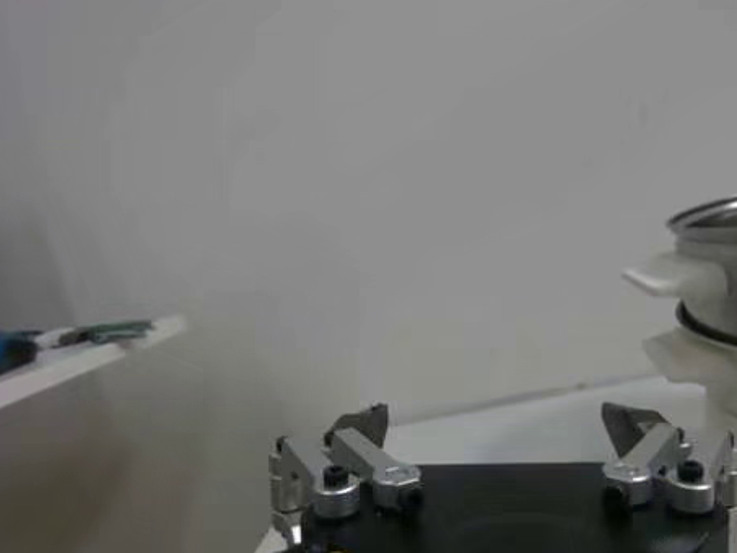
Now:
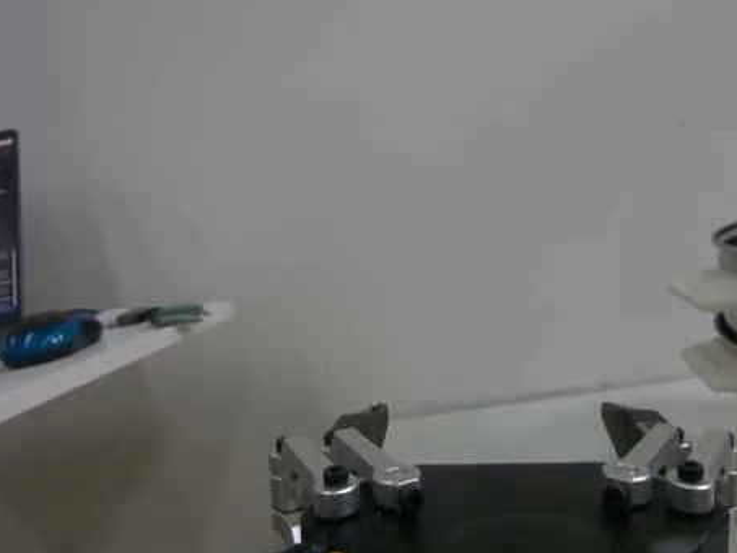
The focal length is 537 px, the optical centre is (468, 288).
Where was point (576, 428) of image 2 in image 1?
[549, 431]
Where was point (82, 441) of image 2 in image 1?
[40, 470]
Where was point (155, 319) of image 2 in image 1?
[95, 336]
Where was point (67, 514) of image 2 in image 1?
[27, 548]
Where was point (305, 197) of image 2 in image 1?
[261, 205]
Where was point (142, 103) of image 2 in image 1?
[89, 114]
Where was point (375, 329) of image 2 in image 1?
[340, 338]
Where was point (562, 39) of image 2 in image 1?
[517, 32]
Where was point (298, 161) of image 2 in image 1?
[253, 168]
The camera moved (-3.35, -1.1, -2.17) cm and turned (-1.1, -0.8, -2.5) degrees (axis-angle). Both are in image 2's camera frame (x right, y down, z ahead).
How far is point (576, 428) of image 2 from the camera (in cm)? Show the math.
Match in image 1: (549, 431)
Lens distortion: small
Corrected for the turn = (549, 431) rotated by (1.1, 0.8, 2.5) degrees = (550, 424)
Shift in x = 550 − 576 = -26 px
Pixels from centre = 550 − 468 = 82 px
Depth = (focal length × move right − pixels from centre × move ahead) / shift = (537 × (-3.35) − 82 × (-2.17)) / (-26) = (-1798.95 − (-177.94)) / (-26) = -1621.01 / (-26) = 62.3 cm
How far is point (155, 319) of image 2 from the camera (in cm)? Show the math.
Match in image 1: (95, 336)
Lens distortion: small
Corrected for the turn = (95, 336) rotated by (1.1, 0.8, 2.5) degrees = (105, 309)
Shift in x = 105 − 155 = -50 px
Pixels from centre = 105 − 468 = -363 px
Depth = (focal length × move right − pixels from centre × move ahead) / shift = (537 × (-3.35) − (-363) × (-2.17)) / (-50) = (-1798.95 − 787.71) / (-50) = -2586.66 / (-50) = 51.7 cm
